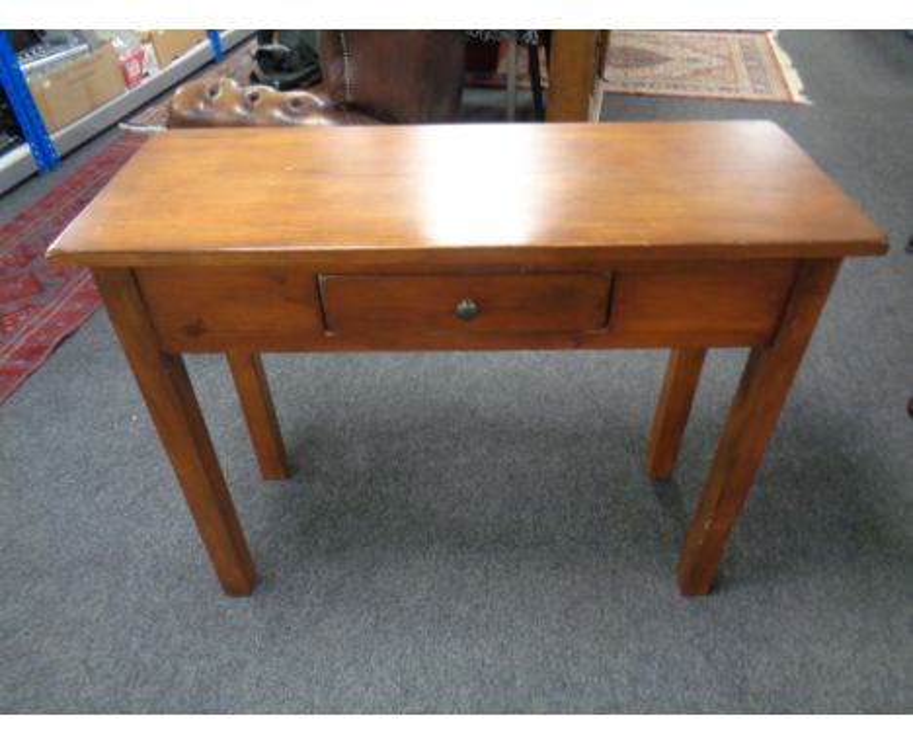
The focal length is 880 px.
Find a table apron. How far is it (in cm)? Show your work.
Position in the image: (463, 307)
Opposite edges: (147, 307), (785, 301)
Apparent span = sqrt((785 - 147)^2 + (307 - 301)^2) = 638 px
Real span ≈ 87.9 cm
Distance from the camera = focal length * real span / apparent span = 880 * 87.9 / 638 = 121.2 cm
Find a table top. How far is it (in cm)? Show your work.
Position in the image: (471, 198)
Opposite edges: (49, 250), (839, 192)
Apparent span = sqrt((839 - 49)^2 + (250 - 192)^2) = 792 px
Real span ≈ 112.4 cm
Distance from the camera = focal length * real span / apparent span = 880 * 112.4 / 792 = 124.9 cm
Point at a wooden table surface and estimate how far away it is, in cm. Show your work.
Position in the image: (471, 274)
Opposite edges: (61, 262), (880, 250)
Apparent span = sqrt((880 - 61)^2 + (262 - 250)^2) = 819 px
Real span ≈ 114.0 cm
Distance from the camera = focal length * real span / apparent span = 880 * 114.0 / 819 = 122.5 cm
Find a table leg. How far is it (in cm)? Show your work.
Position in the image: (754, 424)
Opposite edges: (683, 592), (820, 260)
Apparent span = sqrt((820 - 683)^2 + (592 - 260)^2) = 359 px
Real span ≈ 55.2 cm
Distance from the camera = focal length * real span / apparent span = 880 * 55.2 / 359 = 135.3 cm
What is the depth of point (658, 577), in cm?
167.7
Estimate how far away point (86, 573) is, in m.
1.704
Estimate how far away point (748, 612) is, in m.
1.616
